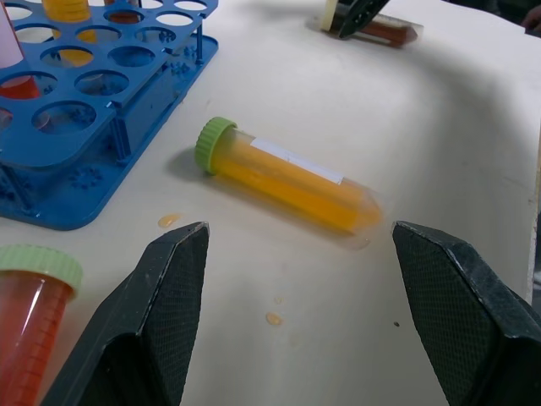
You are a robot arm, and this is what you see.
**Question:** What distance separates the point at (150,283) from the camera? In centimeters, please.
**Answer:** About 6.5 cm.

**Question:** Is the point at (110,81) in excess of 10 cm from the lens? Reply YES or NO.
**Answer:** YES

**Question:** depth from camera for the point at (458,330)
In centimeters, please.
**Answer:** Looks like 6.8 cm.

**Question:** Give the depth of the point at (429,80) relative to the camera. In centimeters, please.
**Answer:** Approximately 33.5 cm.

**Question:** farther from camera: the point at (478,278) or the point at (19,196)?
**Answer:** I think the point at (19,196).

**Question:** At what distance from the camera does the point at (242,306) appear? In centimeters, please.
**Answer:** Around 14.8 cm.

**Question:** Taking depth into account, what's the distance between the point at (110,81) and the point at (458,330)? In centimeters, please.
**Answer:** Roughly 20.5 cm in a straight line.

